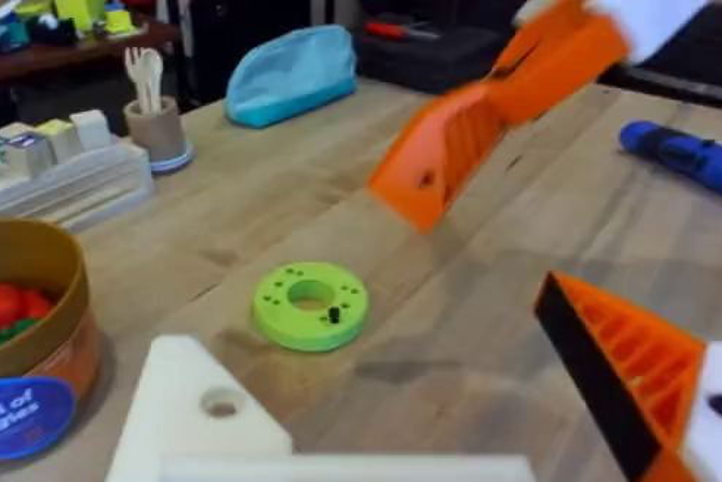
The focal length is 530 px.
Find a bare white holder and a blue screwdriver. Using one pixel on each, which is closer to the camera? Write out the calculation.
Bare white holder: pixel (195, 426), depth ≈ 10.0 cm
Blue screwdriver: pixel (696, 155), depth ≈ 56.7 cm
Depths: 10.0 < 56.7
Answer: bare white holder
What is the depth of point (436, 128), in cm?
25.8
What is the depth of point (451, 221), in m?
0.53
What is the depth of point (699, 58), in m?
1.30
